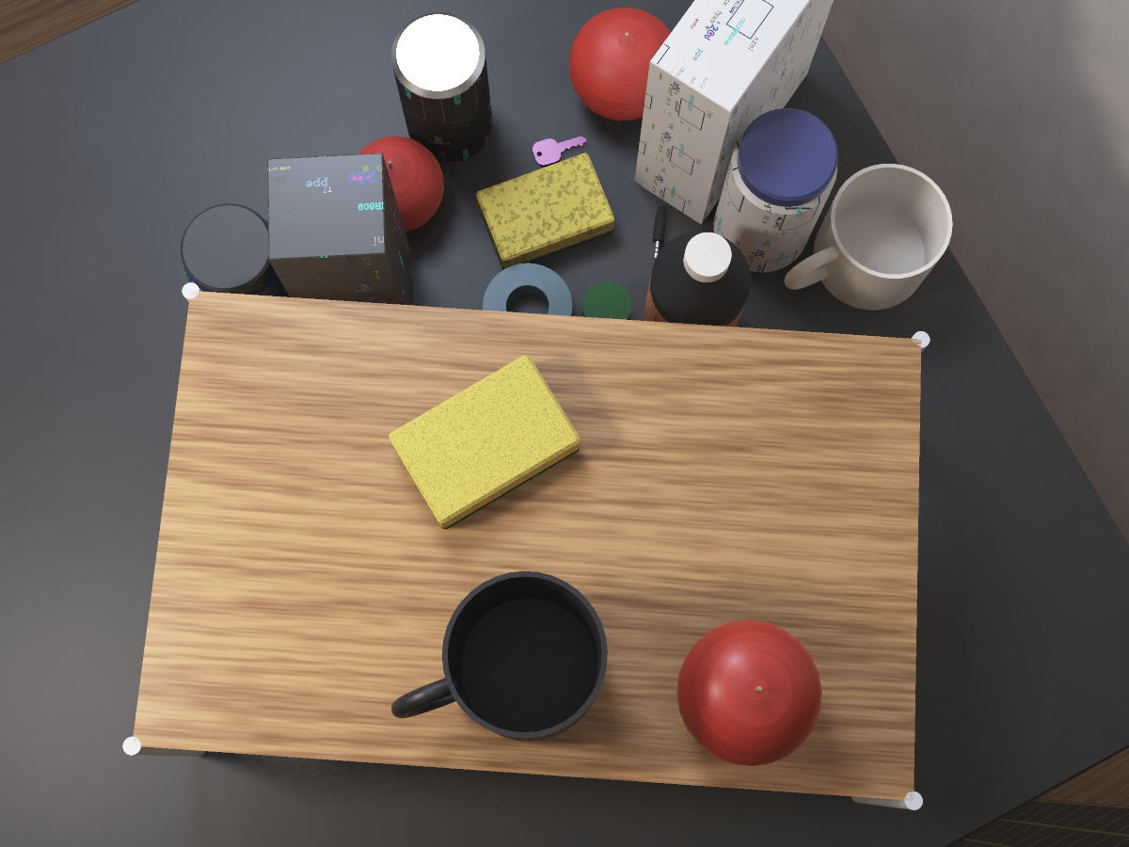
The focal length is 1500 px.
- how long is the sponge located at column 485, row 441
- It's about 3.9 in long.
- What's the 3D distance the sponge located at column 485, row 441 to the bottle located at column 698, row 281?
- Looks like 7.4 in.
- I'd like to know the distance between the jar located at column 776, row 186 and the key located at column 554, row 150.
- roughly 8.9 in
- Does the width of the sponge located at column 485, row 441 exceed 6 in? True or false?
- false
